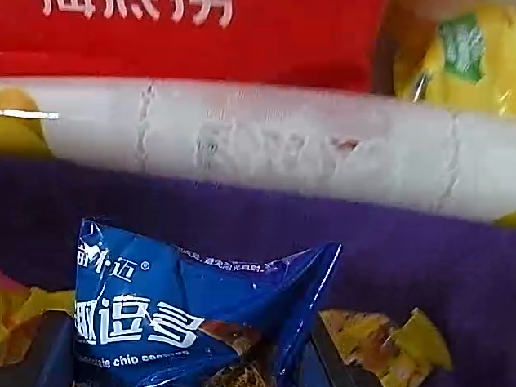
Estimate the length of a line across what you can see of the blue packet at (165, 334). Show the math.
Actual size ≈ 4.9 cm
Opposite edges: (75, 326), (302, 348)
Size in pixels = √((302 − 75)² + (348 − 326)²) = 228 px
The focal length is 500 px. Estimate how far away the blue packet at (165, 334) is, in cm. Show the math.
Depth = focal length × actual size ÷ size in pixels = 500 × 4.9 ÷ 228 = 10.7 cm
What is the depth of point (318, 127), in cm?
18.6
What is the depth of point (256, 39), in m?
0.210
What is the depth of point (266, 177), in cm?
19.7
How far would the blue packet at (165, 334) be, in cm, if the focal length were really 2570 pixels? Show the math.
Depth = focal length × actual size ÷ size in pixels = 2570 × 4.9 ÷ 228 = 55.2 cm
